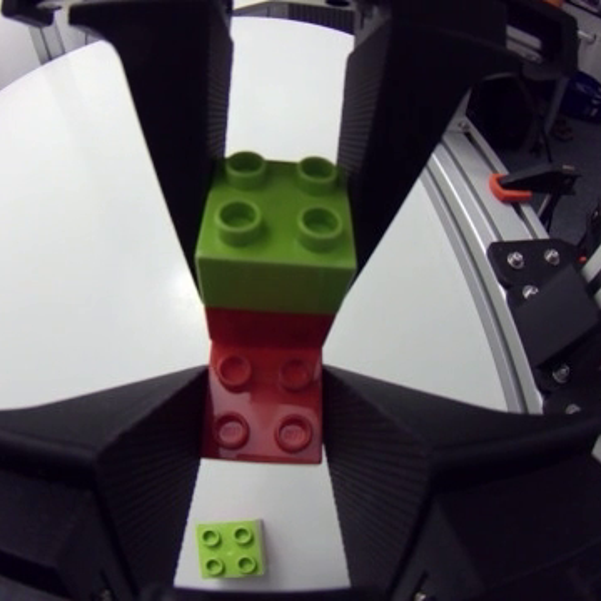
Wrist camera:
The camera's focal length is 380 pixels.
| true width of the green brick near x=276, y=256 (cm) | 3.0 |
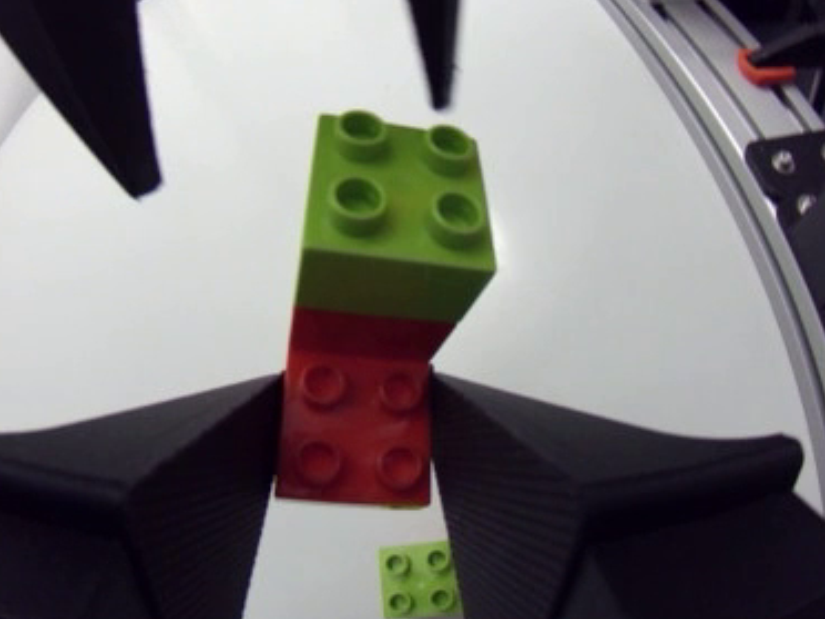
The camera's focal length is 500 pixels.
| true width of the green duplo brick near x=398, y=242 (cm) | 2.9 |
